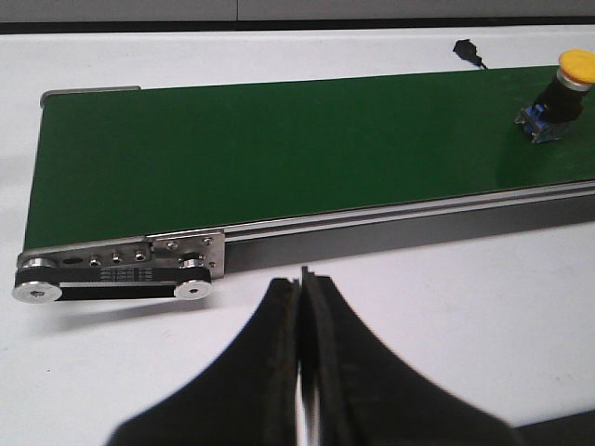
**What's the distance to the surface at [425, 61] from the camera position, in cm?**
It's 58.1 cm away.

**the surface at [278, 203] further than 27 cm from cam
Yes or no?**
yes

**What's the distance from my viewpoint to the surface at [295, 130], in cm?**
Around 38.7 cm.

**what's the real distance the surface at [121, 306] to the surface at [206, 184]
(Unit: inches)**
I'd say 4.5 in.

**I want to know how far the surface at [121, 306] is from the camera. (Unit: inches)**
Around 13.8 in.

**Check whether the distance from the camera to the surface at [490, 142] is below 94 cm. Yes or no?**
yes

